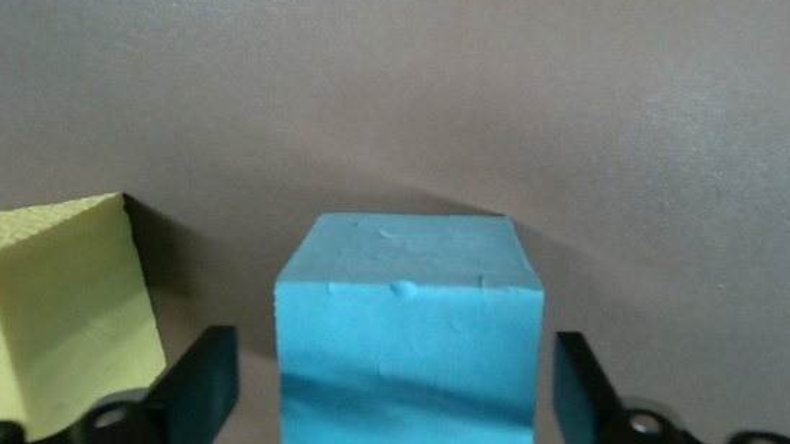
State the lateral offset of the yellow block seen at x=59, y=316 with respect to the gripper tips. Report lengths in meters. Leave out the unit. Use signs: + is right.
-0.089
State the lateral offset of the light blue block seen at x=408, y=316 with respect to the gripper tips. Report lengths in meters. Leave out the unit. Use signs: + is right.
+0.005
Identify whether the end effector should move up or down in the wrist image to point at the yellow block seen at x=59, y=316.
up
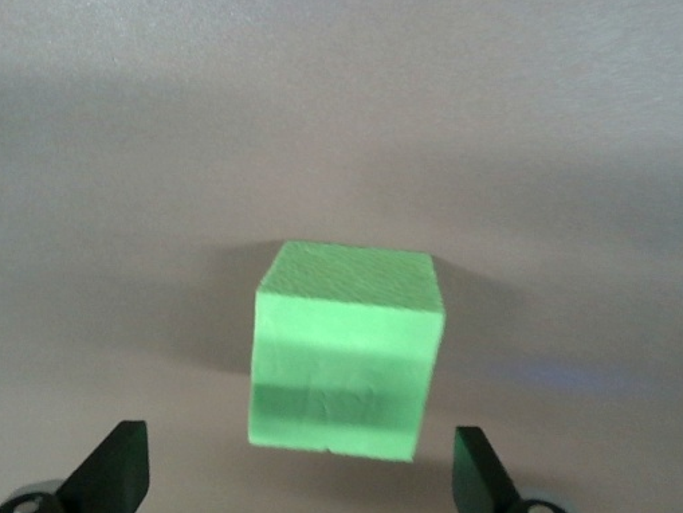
State the lateral offset of the green block with respect to the gripper tips. Report lengths in meters. Leave out the unit. Count right as positive.
+0.015
Identify whether the end effector should move up or down in the wrist image to point at the green block.
up
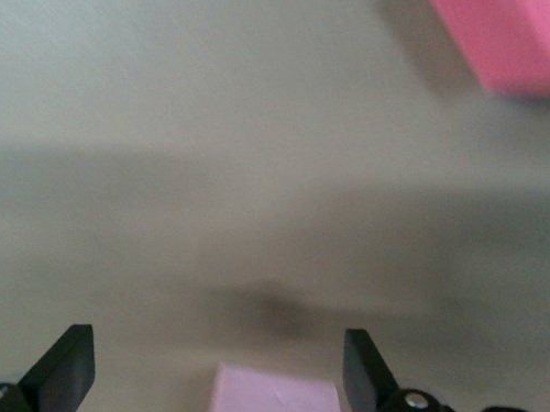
State the lateral offset of the pink block seen at x=261, y=410 with respect to the gripper tips. Report lengths in meters. Leave out the unit. Positive means right.
+0.017
Identify whether the end effector should move up or down in the wrist image to point at the pink block seen at x=261, y=410.
down
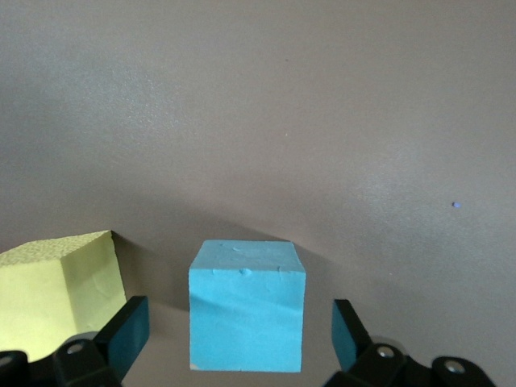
State the lateral offset of the light blue block seen at x=246, y=284 with respect to the gripper tips. Report lengths in meters. Leave out the unit. Positive means right.
+0.003
Identify whether the end effector should move up or down in the wrist image to point at the light blue block seen at x=246, y=284.
up
